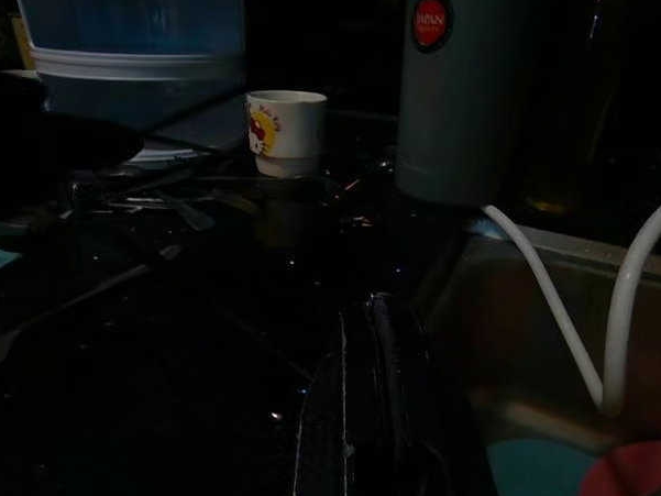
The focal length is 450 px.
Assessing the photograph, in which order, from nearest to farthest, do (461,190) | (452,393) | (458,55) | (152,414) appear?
(452,393), (152,414), (458,55), (461,190)

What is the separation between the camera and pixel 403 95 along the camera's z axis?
1.423 ft

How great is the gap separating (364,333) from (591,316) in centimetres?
39.8

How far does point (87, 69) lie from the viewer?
0.464 metres

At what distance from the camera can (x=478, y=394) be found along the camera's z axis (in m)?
0.469

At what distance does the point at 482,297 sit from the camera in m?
0.414

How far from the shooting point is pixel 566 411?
45.2 cm

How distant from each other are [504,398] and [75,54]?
575 millimetres

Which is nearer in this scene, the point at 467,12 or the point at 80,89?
the point at 467,12

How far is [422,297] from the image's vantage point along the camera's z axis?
319mm

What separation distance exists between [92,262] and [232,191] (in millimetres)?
159

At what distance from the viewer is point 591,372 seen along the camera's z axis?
34.2 centimetres

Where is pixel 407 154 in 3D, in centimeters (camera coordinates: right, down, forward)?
(7.7, -9.4, 44.6)

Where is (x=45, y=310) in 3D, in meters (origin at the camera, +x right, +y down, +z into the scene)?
(-0.168, 0.037, 0.263)

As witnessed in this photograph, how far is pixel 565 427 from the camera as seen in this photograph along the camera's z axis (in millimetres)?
449

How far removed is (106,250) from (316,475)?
31.7 centimetres

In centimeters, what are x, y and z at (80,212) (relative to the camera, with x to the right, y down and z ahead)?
(-21.7, -3.1, 38.9)

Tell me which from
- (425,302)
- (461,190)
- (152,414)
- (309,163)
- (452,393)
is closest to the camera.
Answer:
(452,393)

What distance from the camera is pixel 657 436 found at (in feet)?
1.410

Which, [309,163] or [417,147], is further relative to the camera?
[309,163]

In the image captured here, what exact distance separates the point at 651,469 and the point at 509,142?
33.0 cm

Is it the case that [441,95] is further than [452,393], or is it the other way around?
[441,95]

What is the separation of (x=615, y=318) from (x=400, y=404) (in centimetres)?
24.7
